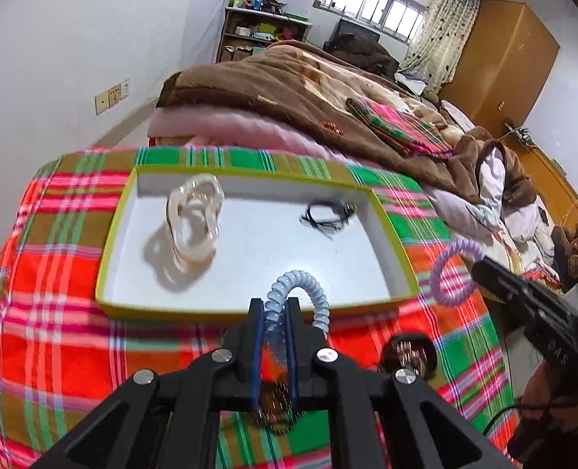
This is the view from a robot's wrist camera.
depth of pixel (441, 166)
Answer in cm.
74.6 cm
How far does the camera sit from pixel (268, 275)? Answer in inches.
8.8 in
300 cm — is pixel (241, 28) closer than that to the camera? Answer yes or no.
yes
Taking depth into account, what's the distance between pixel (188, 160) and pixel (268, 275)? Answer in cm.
17.8 cm
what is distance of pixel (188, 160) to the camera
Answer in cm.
28.9 cm
